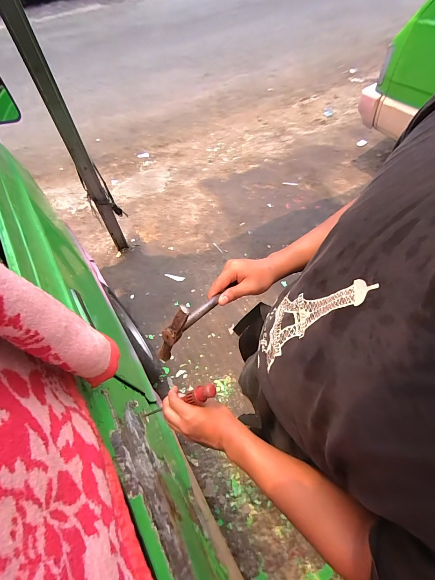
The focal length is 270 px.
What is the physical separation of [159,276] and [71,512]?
1.460 m

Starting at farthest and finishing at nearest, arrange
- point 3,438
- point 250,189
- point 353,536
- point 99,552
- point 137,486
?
point 250,189 > point 137,486 > point 353,536 > point 99,552 > point 3,438

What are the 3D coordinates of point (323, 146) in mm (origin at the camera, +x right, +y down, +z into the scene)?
(946, -1275, 2440)

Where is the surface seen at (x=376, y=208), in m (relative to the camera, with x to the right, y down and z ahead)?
(0.139, -0.071, 0.239)

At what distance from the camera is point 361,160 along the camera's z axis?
7.655ft

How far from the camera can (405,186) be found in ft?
0.719

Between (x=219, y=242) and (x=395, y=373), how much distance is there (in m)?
1.688

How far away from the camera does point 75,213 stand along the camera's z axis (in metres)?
2.177

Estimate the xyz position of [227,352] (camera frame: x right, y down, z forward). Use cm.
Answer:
(5.2, 32.1, 140.9)

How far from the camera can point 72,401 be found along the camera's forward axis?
1.158ft

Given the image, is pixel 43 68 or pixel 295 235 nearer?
pixel 43 68

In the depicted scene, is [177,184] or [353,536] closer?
[353,536]

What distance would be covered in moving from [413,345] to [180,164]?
2.684 m

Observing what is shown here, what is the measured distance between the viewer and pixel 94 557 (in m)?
0.245

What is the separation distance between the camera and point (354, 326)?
0.755 ft

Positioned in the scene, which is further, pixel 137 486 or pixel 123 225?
pixel 123 225

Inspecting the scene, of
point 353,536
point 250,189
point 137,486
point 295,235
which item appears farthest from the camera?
point 250,189

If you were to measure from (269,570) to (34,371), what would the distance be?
1.162m

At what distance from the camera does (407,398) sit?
0.172 meters

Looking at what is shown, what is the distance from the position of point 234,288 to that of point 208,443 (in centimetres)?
25.1

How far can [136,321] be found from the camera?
151.5 cm

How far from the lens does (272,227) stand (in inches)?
72.79

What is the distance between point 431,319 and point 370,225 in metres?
0.101
